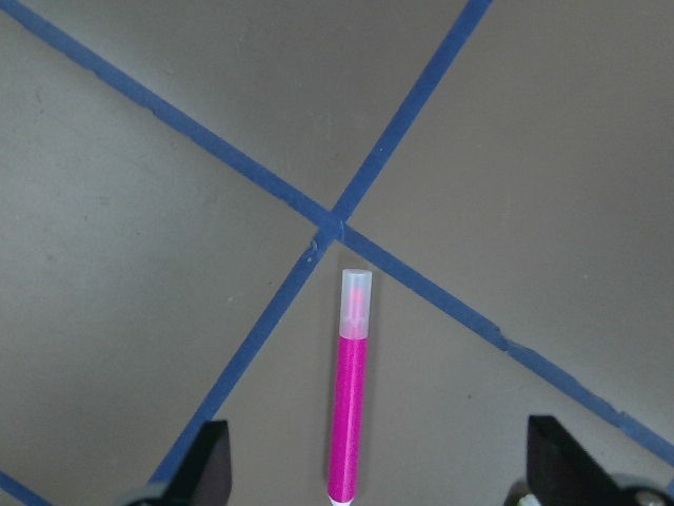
Q: Can you tell how far the point at column 303, row 430 is from the camera? Answer in a sentence.
A: From the look of it, the point at column 303, row 430 is 264 millimeters from the camera.
Q: What's the range from the camera to the point at column 646, row 346? Answer in a sentence.
A: Along the camera's viewing axis, the point at column 646, row 346 is 247 millimeters out.
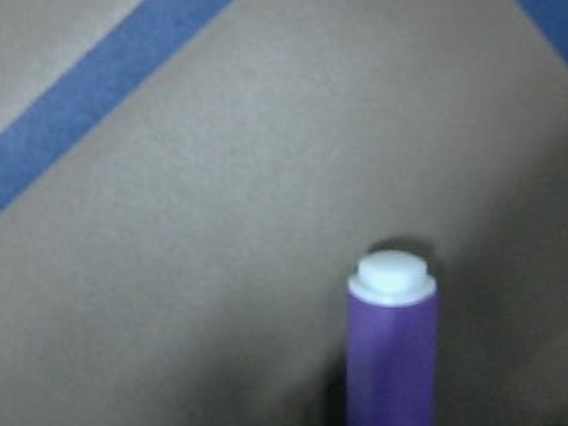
Q: Can you tell how far the point at column 465, row 74 is from the camera? Answer in a sentence.
A: From the look of it, the point at column 465, row 74 is 135 millimeters from the camera.
Q: What's the range from the camera to the point at column 332, row 212? Answer in a sentence.
A: Along the camera's viewing axis, the point at column 332, row 212 is 143 millimeters out.
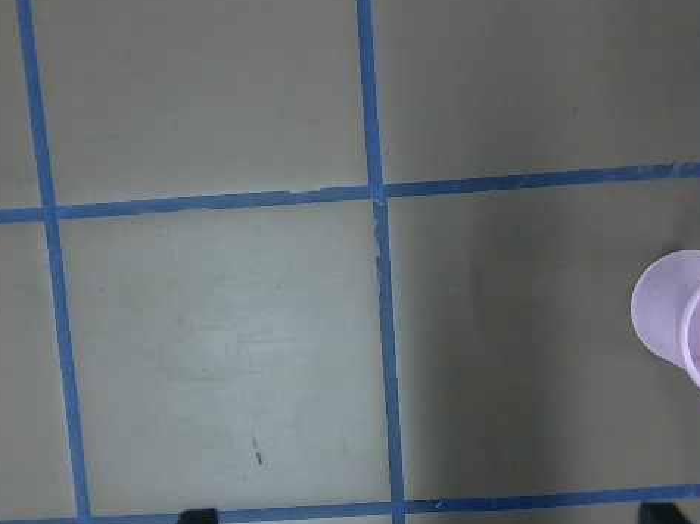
Q: Can you tell how far the point at column 190, row 90 is from the camera? Answer in a sentence.
A: From the look of it, the point at column 190, row 90 is 490 millimeters from the camera.
Q: What's the range from the camera to the point at column 578, row 205? Answer in a sentence.
A: Along the camera's viewing axis, the point at column 578, row 205 is 484 millimeters out.
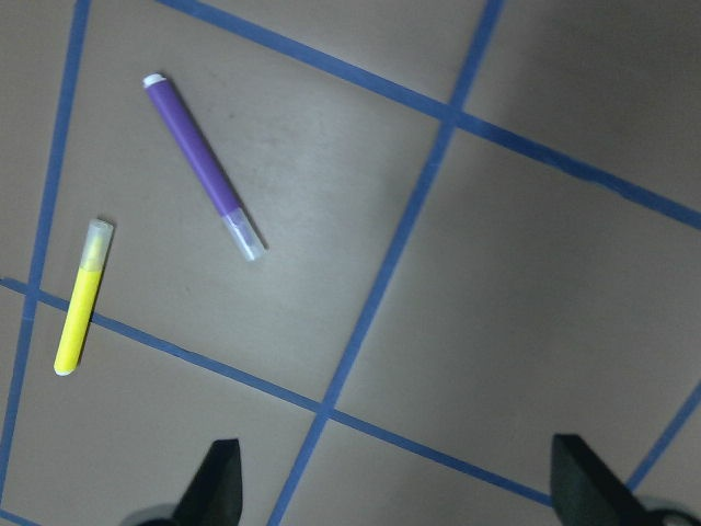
Q: Can you tell how far the point at column 403, row 500 is from the camera? Answer in a sentence.
A: From the look of it, the point at column 403, row 500 is 423 millimeters from the camera.
Q: What's the range from the camera to the point at column 529, row 259? Answer in a sentence.
A: Along the camera's viewing axis, the point at column 529, row 259 is 346 millimeters out.
